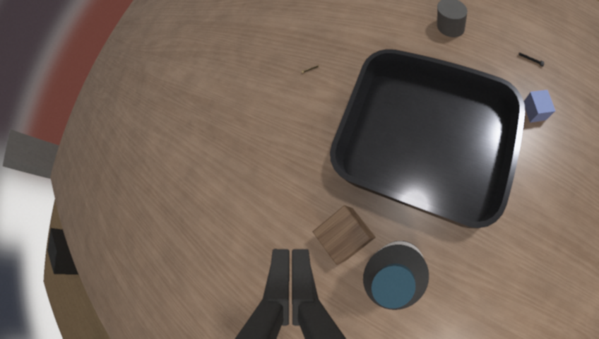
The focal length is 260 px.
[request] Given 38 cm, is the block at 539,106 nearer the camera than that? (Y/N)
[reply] Y
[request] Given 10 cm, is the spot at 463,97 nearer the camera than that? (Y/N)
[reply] N
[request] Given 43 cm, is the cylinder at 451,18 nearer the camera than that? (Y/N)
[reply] Y
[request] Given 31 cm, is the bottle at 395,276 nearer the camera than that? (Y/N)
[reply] Y
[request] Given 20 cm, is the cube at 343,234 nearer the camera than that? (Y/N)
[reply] N
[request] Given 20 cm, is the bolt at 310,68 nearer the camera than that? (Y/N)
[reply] N
